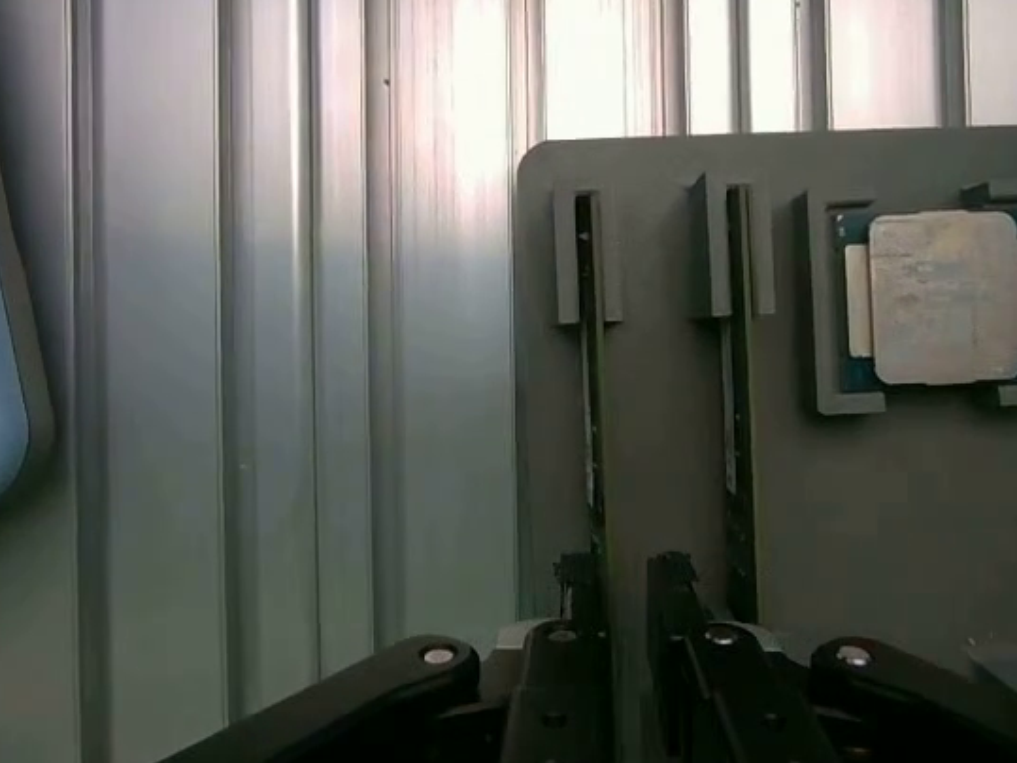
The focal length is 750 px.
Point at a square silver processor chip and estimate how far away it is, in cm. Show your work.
Position in the image: (944, 299)
Opposite edges: (950, 210), (950, 384)
Span in pixels = 384 - 210 = 174 px
Physical span: about 4.4 cm
Depth = focal length * physical span / span in pixels = 750 * 4.4 / 174 = 19.0 cm
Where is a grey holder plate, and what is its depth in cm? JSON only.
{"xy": [916, 512], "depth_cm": 19.8}
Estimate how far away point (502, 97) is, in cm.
20.7
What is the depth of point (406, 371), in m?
0.203
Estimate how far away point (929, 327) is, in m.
0.185
